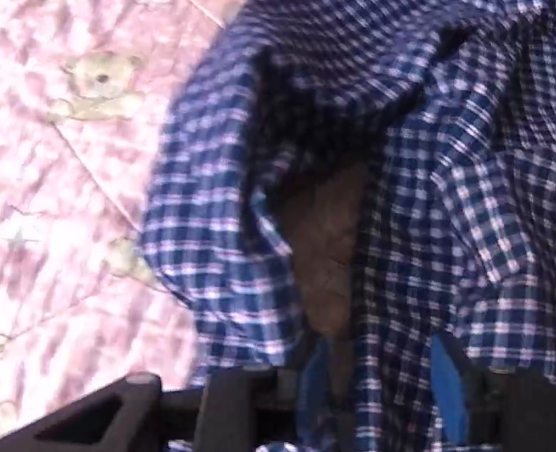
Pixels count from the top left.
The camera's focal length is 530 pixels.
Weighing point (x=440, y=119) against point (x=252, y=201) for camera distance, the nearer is point (x=252, y=201).
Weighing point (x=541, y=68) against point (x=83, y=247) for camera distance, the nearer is point (x=83, y=247).
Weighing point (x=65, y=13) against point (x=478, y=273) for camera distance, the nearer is point (x=478, y=273).
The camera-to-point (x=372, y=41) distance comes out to two hundred eighty-two millimetres.
